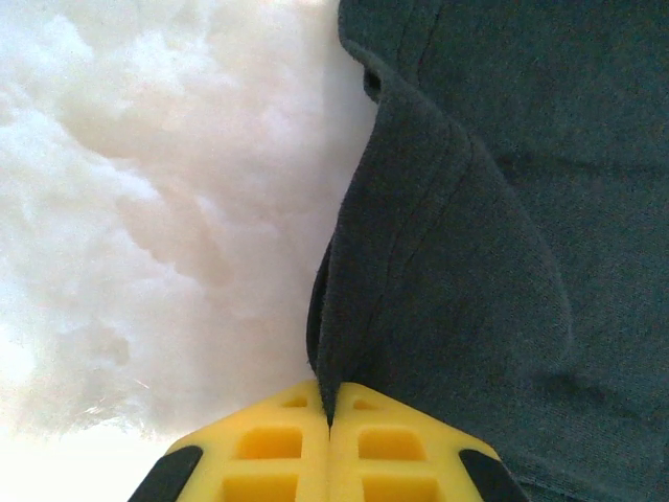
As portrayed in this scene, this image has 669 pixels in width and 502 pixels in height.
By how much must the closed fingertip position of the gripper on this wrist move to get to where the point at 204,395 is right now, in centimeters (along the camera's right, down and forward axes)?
(-3.1, 0.0, 0.7)

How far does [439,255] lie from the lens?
10.5cm

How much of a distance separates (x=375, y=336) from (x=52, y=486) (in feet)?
0.28

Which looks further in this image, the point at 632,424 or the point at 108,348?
the point at 632,424

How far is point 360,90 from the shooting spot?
0.10 metres

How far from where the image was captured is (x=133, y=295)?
96mm

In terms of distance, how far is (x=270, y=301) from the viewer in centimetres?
10.1

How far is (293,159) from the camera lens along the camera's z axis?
0.328ft

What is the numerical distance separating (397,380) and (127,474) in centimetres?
7.0

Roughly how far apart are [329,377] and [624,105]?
0.11m

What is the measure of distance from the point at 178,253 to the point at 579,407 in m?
0.12

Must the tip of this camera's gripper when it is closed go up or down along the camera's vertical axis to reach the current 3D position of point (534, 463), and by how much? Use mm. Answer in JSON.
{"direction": "down", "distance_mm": 24}

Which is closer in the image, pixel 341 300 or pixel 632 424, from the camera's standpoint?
pixel 341 300

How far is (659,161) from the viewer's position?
0.378 ft

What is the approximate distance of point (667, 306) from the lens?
118 mm

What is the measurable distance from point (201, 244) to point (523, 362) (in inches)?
3.48

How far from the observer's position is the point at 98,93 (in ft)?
0.30

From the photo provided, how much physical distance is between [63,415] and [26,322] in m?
0.02

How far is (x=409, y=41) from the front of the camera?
10.2 centimetres

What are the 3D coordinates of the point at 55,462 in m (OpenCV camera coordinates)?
(-0.064, 0.049, 0.096)

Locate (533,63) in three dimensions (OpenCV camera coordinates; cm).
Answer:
(5.5, -5.1, 10.8)

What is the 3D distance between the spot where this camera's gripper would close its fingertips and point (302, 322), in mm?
21

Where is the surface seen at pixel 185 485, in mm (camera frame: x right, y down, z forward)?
(-19, 31, 55)

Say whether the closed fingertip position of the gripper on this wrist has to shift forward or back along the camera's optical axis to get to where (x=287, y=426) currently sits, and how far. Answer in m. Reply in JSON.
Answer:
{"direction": "back", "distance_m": 0.022}
